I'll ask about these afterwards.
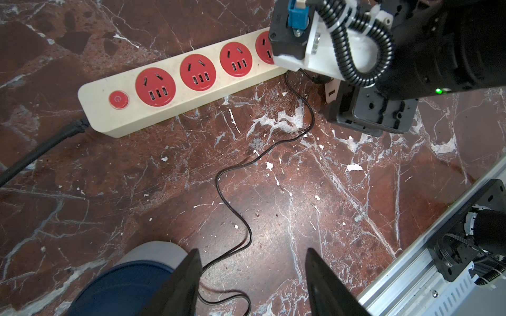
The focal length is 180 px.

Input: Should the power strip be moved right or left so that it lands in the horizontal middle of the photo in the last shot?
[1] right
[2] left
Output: [1]
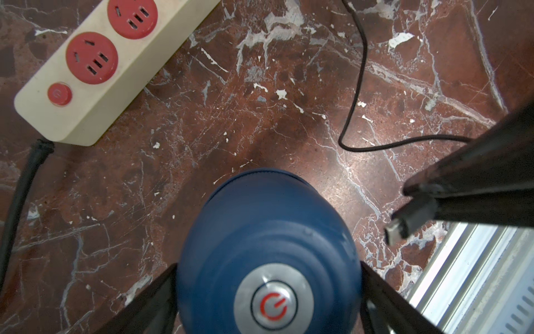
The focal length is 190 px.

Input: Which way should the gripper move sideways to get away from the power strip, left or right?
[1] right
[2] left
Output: [1]
